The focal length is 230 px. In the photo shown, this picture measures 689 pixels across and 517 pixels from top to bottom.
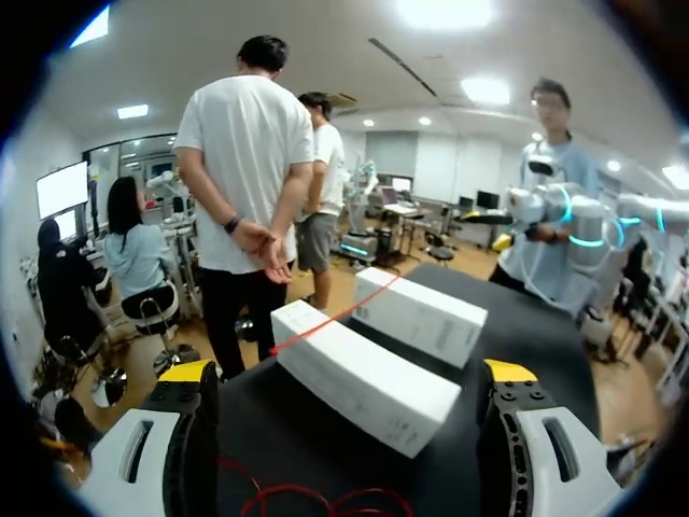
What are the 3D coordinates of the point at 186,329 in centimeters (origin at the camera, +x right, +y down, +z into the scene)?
(-129.9, 50.7, 143.8)

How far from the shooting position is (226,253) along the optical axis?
63.6 cm

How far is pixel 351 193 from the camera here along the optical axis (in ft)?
9.41

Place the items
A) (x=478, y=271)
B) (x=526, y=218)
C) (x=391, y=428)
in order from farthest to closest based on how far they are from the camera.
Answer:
(x=478, y=271)
(x=526, y=218)
(x=391, y=428)

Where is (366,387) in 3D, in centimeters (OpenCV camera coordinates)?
(1.9, 13.5, 22.8)

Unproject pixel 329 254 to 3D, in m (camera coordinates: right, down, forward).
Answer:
(-0.271, -0.152, 3.197)

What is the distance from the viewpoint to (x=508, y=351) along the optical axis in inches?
16.05

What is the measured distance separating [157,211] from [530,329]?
384.3 cm

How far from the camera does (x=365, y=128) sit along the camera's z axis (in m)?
5.10

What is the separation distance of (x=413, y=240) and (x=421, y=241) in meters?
0.14

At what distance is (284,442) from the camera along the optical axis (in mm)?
229

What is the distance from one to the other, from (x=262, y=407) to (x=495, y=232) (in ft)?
16.11

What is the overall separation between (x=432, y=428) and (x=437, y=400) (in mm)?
32

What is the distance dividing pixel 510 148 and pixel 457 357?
16.592 ft

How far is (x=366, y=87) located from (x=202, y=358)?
153.87 inches

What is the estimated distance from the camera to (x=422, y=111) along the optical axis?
10.644 feet

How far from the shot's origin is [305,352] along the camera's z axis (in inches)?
11.51

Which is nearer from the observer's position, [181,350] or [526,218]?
[526,218]

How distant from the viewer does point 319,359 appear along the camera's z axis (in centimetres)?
27.4

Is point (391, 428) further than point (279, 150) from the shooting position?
No

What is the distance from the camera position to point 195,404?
0.06m

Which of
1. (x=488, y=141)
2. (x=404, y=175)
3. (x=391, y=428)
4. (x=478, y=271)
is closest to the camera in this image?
(x=391, y=428)

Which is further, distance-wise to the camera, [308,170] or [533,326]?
[308,170]
